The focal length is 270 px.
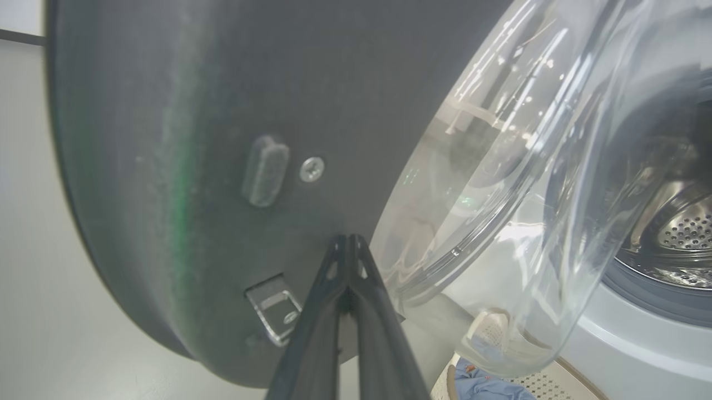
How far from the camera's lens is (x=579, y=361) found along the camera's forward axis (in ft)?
1.443

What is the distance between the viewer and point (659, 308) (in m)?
0.357

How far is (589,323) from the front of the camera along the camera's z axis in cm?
41.4

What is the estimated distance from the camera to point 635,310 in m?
0.376

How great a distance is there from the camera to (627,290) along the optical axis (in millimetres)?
378

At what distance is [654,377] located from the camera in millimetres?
369

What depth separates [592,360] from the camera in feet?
1.402

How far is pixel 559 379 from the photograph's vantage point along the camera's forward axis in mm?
460

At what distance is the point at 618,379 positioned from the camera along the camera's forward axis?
407mm
